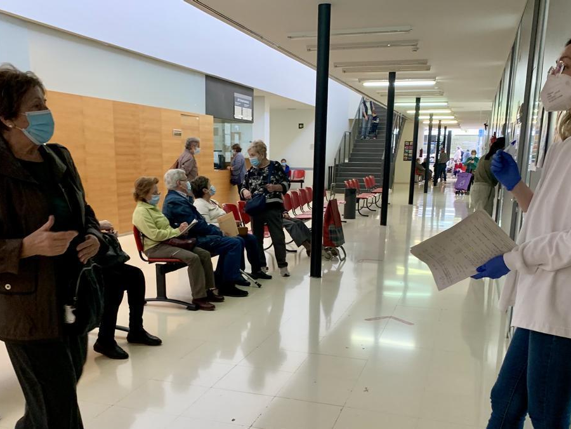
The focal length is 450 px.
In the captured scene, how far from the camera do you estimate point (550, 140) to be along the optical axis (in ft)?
8.82

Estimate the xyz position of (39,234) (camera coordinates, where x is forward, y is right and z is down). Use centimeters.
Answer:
(151, -83, 7)

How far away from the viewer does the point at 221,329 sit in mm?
3864

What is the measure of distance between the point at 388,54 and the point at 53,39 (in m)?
5.35

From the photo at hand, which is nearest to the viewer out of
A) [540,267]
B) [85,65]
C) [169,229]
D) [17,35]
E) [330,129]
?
[540,267]

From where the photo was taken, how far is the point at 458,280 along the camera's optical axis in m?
1.69

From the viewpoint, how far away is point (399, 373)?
3073 millimetres

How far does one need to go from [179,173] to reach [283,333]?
193 centimetres

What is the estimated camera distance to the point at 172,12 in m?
9.40

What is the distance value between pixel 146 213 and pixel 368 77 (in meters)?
7.42

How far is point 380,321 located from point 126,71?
272 inches

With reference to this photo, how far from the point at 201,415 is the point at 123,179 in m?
6.36

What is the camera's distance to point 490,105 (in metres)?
16.5

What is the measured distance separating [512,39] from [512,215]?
3593mm

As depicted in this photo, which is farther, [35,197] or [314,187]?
[314,187]

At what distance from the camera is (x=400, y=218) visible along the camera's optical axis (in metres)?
10.3

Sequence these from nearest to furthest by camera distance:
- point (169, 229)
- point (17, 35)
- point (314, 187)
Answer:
point (169, 229) < point (314, 187) < point (17, 35)

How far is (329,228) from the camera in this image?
20.3 ft

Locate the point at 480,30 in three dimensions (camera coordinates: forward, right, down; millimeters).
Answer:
(5871, 2567, -2412)

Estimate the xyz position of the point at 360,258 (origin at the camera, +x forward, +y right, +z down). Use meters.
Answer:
(6.47, 1.09, 0.63)

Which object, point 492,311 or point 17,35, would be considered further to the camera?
point 17,35

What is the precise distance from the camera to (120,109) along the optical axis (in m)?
7.99

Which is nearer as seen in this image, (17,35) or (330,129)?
(17,35)
